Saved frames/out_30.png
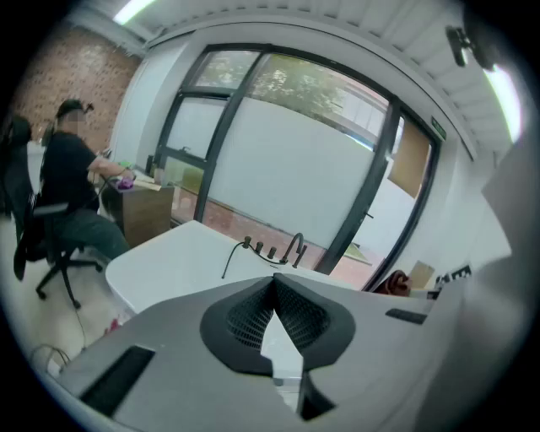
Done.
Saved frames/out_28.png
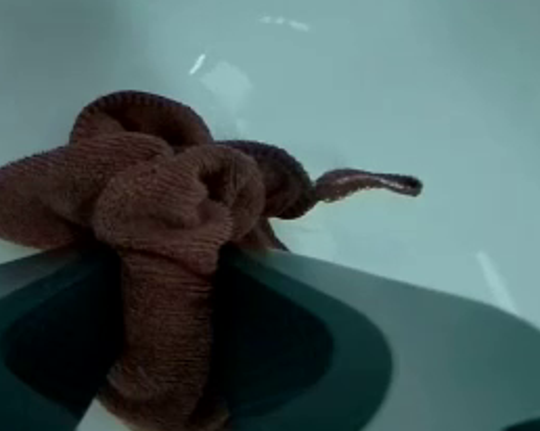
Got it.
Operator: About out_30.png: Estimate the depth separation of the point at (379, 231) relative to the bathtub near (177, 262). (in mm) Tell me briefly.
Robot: The point at (379, 231) is farther by 464 mm.
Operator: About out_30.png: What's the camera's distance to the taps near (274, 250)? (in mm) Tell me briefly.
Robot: The camera is 907 mm from the taps near (274, 250).
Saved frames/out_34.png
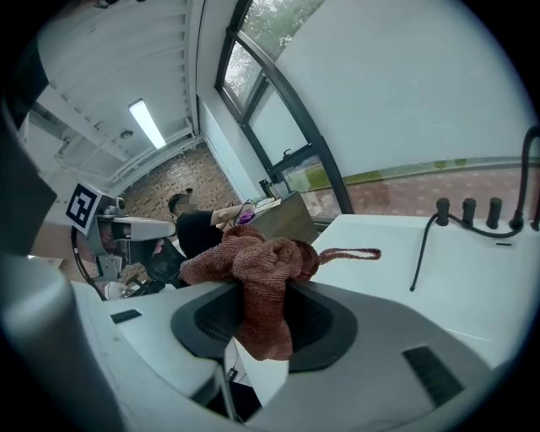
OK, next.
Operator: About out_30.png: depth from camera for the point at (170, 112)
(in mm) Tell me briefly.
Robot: Somewhere near 1082 mm.
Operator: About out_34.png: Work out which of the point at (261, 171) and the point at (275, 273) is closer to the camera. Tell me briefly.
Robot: The nearer one is the point at (275, 273).
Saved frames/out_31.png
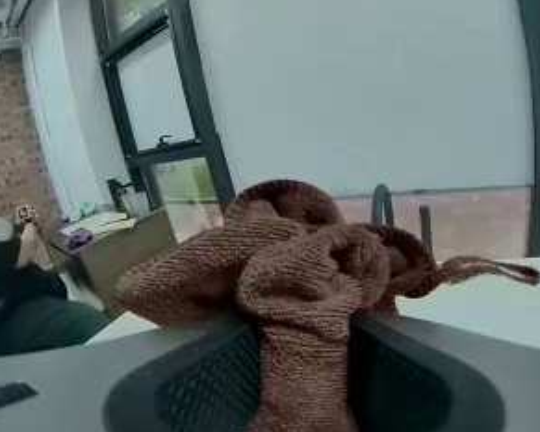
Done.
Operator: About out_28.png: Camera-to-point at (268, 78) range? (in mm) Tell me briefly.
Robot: 151 mm from the camera.
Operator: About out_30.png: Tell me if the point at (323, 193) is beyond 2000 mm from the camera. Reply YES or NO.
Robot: NO
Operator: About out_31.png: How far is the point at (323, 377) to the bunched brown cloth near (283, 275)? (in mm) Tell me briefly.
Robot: 40 mm
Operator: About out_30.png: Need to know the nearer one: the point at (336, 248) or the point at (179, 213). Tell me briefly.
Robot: Pretty sure it's the point at (336, 248).
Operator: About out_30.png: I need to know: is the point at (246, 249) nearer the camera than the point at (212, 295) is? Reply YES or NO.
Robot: NO
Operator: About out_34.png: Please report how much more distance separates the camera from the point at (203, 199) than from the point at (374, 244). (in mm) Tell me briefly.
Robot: It's 2142 mm deeper.
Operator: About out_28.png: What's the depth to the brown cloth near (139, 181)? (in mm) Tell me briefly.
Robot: Roughly 80 mm.
